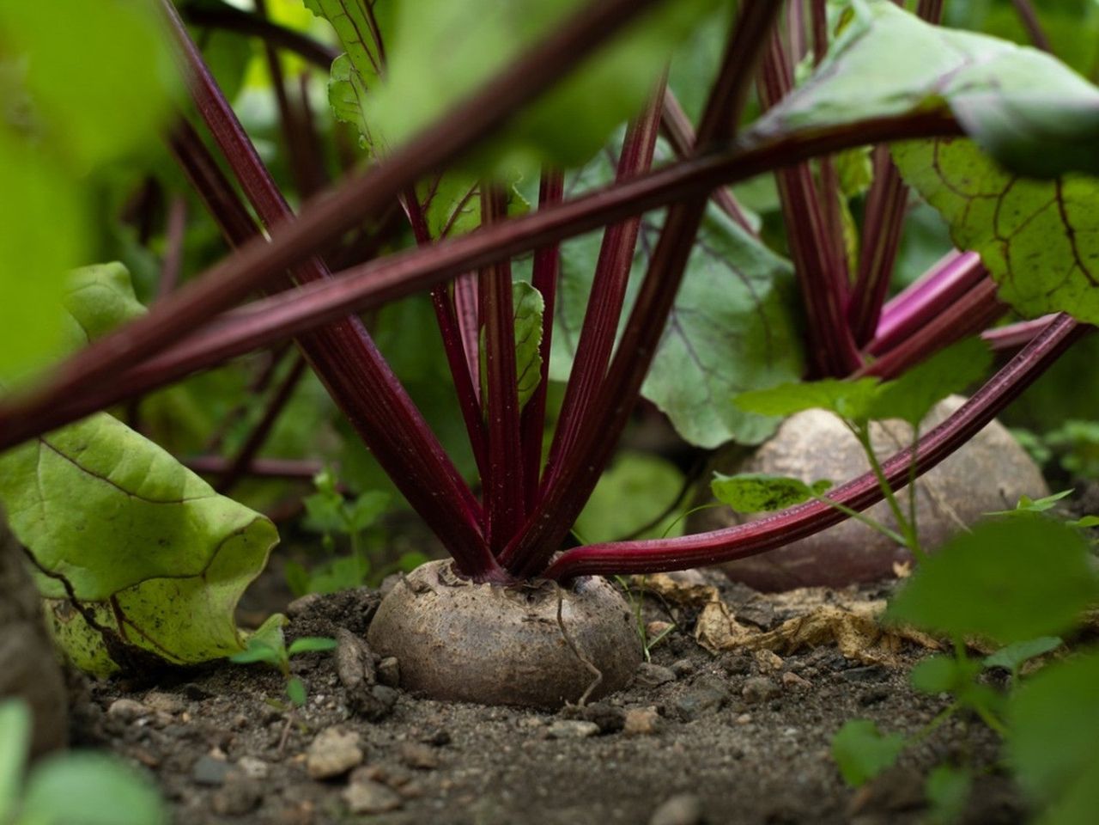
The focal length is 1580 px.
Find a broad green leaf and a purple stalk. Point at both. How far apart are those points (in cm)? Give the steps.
Broad green leaf: pixel (701, 323), depth ~ 50.7 cm
Purple stalk: pixel (442, 264), depth ~ 30.4 cm
Difference across the image ~ 7.0 cm
Depth difference = 50.7 - 30.4 = 20.3 cm
Distance = sqrt(difference across the image**2 + depth difference**2) = sqrt(7.0**2 + 20.3**2) = 21.5 cm
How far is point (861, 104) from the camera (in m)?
0.309
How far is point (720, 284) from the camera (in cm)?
51.2
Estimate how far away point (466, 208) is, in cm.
38.5
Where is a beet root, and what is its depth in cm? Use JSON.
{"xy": [842, 462], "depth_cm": 48.2}
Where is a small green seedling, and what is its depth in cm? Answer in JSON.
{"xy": [355, 534], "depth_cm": 48.3}
